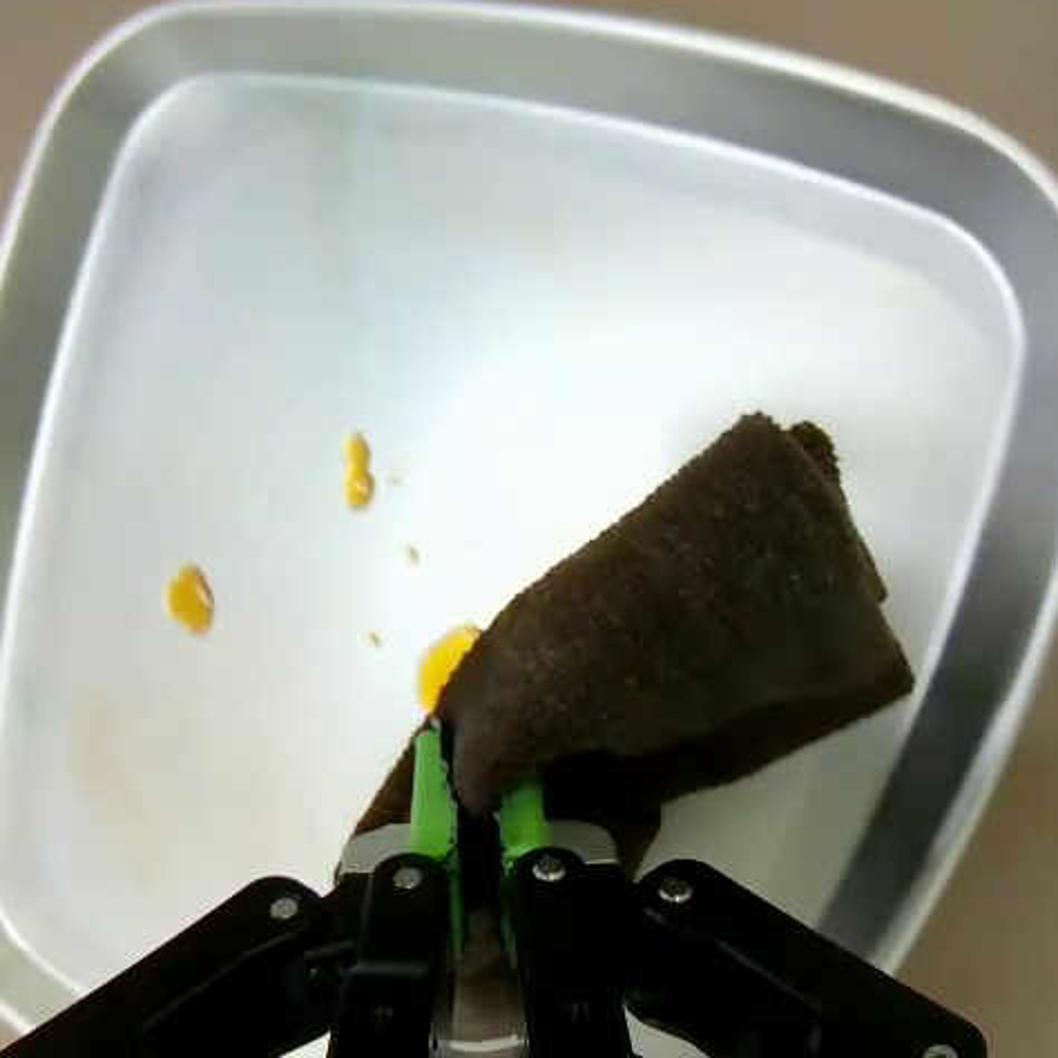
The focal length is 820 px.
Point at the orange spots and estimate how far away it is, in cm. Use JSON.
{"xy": [190, 594], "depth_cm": 23.0}
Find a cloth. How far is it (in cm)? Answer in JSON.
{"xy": [693, 635], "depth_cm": 11.9}
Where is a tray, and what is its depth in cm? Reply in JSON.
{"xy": [10, 431], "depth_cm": 23.8}
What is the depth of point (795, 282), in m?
0.172
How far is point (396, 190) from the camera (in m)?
0.203
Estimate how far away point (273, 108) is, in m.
0.214
